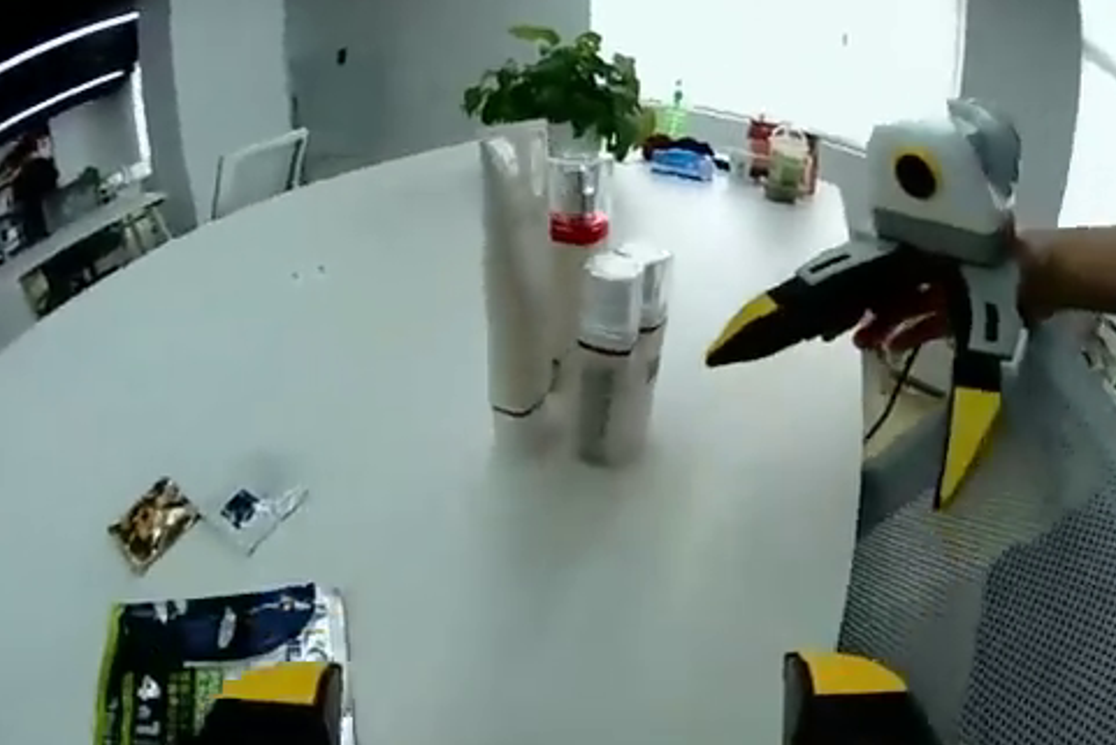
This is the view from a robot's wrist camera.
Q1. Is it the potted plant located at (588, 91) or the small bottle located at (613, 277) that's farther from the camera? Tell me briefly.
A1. The potted plant is farther.

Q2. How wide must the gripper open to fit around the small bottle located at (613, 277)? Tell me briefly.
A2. Probably around 29 millimetres.

